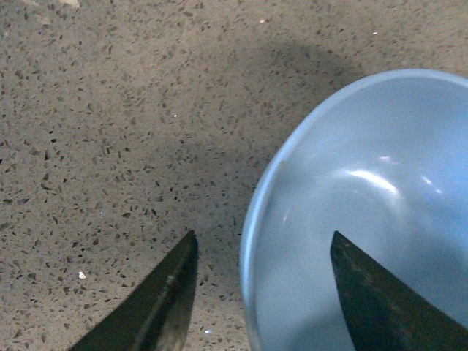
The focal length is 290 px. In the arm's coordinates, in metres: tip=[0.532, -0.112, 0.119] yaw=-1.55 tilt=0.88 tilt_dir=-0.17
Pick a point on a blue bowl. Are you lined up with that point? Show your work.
Blue bowl: at (365, 212)
Going straight down, the gripper lands at: (237, 249)
Error right in the image: about 0.062 m
Error up in the image: about 0.019 m
Image right, in the arm's axes = (cos(yaw), sin(yaw)) = (cos(-1.55), sin(-1.55)) = (0.021, -1.000)
Image up, in the arm's axes = (-sin(yaw), cos(yaw)) = (1.000, 0.021)
Move = error right * image right + error up * image up = 0.062 * (0.021, -1.000) + 0.019 * (1.000, 0.021) = (0.020, -0.062) m
Target = tip + move = (0.532, -0.112) + (0.020, -0.062) = (0.552, -0.174) m
Length of the move = sqrt(0.020^2 + (-0.062)^2) = 0.065 m
Lined up (within 0.02 m)? 0.065 >= 0.02, so no
